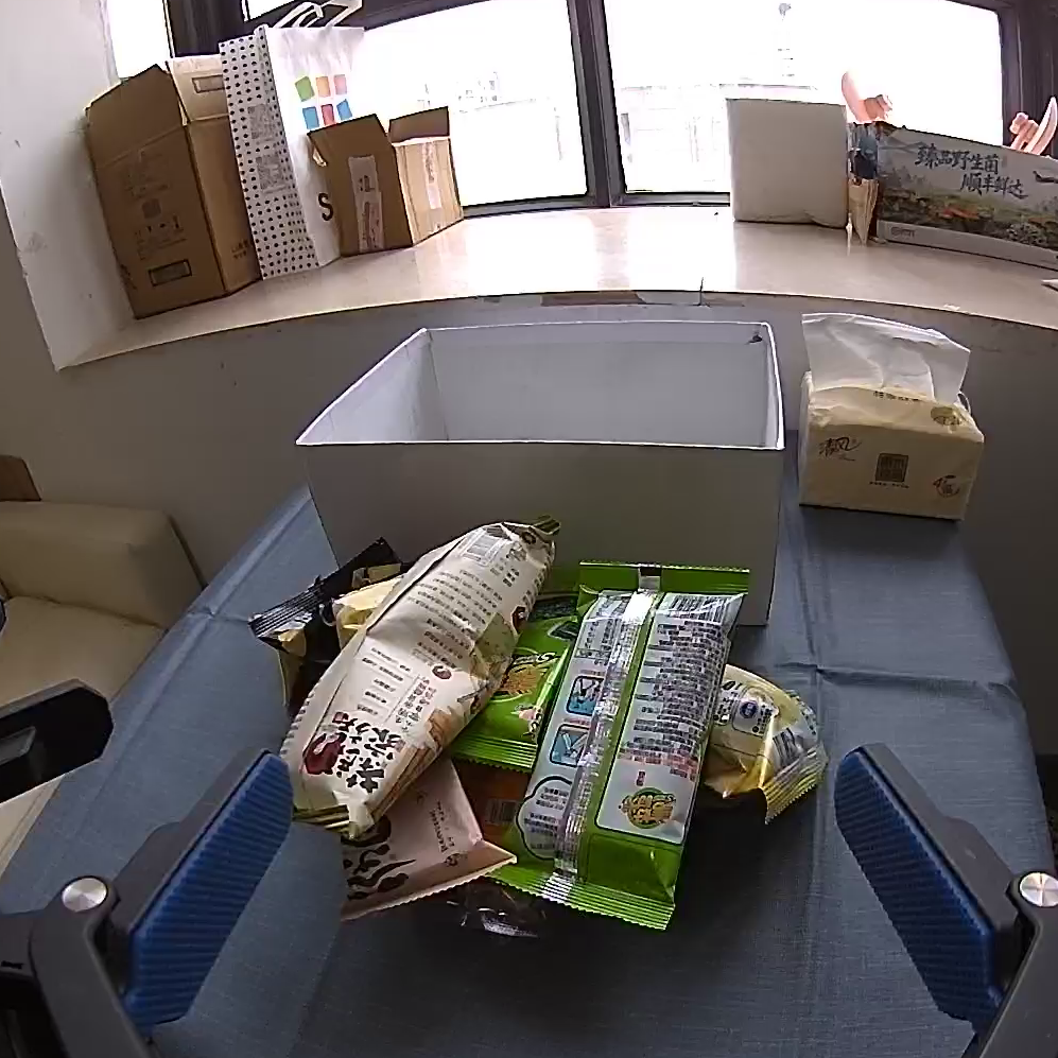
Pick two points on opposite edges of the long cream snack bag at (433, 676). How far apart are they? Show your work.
True size ≈ 5.6 cm
Opposite edges: (367, 622), (474, 710)
Size in pixels = √((474 - 367)² + (710 - 622)²) = 139 px
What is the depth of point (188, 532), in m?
0.876
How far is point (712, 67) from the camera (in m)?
0.797
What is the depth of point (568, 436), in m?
0.549
